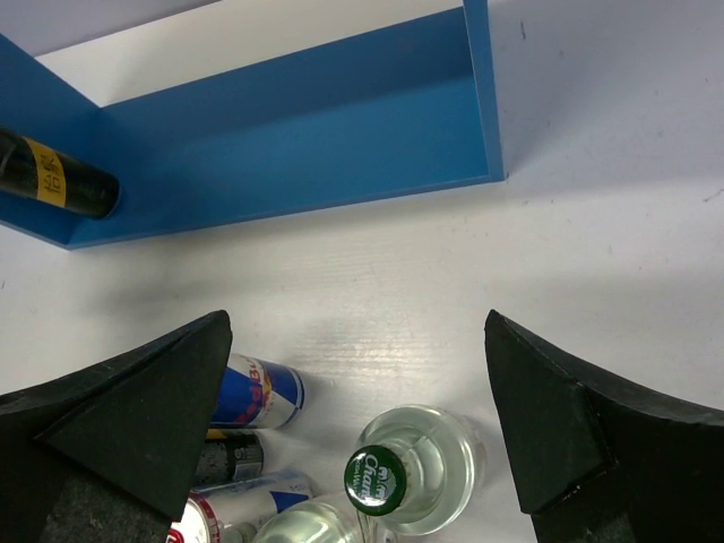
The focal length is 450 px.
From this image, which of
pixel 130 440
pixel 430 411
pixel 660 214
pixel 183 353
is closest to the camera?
pixel 130 440

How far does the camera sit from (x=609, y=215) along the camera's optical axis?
346 mm

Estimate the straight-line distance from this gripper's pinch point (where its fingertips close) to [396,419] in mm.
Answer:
102

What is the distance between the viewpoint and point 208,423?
13.2cm

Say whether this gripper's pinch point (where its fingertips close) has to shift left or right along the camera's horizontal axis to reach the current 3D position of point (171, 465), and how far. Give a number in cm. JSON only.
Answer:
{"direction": "left", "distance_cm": 4.3}

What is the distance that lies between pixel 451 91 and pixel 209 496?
381 millimetres

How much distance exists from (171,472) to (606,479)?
0.095 meters

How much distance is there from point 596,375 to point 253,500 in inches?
9.83

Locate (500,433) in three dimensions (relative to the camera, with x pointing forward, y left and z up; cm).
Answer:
(32.2, -9.4, -12.0)

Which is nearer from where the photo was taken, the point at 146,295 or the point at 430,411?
the point at 430,411

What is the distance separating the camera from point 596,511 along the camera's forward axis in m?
0.074

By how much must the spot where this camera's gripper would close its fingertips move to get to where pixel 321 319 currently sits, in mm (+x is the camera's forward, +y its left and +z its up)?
(247, 39, -26)

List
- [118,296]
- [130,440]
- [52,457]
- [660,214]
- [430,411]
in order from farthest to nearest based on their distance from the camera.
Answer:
[118,296] → [660,214] → [430,411] → [130,440] → [52,457]

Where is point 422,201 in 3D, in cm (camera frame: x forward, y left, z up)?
(40.1, -4.6, 6.1)

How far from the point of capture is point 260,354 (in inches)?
15.92

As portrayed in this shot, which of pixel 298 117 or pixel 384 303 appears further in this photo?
pixel 298 117

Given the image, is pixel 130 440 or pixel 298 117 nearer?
pixel 130 440

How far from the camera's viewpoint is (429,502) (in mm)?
202

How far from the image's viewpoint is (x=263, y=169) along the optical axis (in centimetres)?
46.2

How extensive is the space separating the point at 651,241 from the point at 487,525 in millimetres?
239

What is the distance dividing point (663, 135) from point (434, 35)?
0.233 meters

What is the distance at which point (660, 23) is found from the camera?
384 mm

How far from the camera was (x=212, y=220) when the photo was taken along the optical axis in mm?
464

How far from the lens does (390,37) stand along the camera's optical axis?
46.5 centimetres

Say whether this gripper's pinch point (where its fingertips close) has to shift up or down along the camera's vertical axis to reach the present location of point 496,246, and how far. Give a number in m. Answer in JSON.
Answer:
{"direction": "up", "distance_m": 0.038}

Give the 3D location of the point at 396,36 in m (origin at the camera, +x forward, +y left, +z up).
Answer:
(0.463, -0.026, 0.243)

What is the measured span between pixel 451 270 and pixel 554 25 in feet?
0.848
